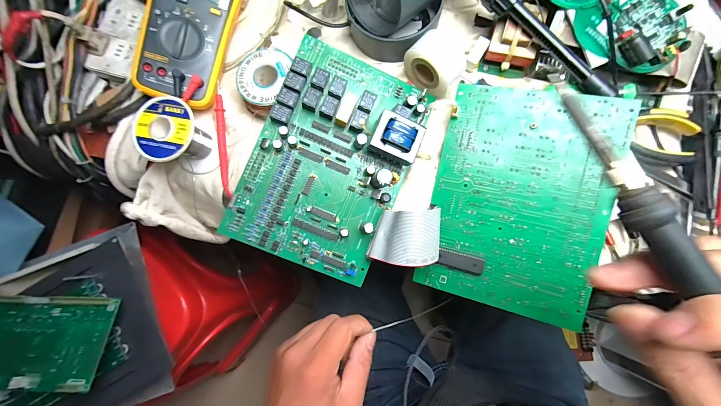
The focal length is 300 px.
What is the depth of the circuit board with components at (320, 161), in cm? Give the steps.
Opposite edges: (371, 65), (290, 261)
Physical size ~ 21.7 cm
Size in pixels = sqrt((371 - 290)**2 + (261 - 65)**2) = 212 px
Depth = focal length * physical size / size in pixels = 300 * 21.7 / 212 = 30.7 cm
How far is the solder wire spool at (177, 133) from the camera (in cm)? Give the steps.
Opposite edges: (132, 140), (213, 140)
Physical size ~ 8.7 cm
Size in pixels = 213 - 132 = 81 px
Depth = focal length * physical size / size in pixels = 300 * 8.7 / 81 = 32.2 cm
